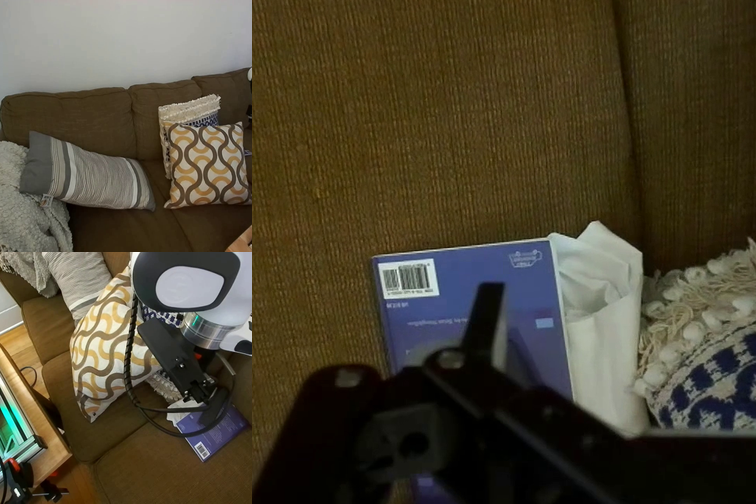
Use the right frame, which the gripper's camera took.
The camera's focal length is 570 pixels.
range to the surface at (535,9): 446 mm.
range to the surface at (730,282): 413 mm.
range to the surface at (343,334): 501 mm.
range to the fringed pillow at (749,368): 356 mm.
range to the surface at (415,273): 469 mm.
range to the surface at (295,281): 497 mm.
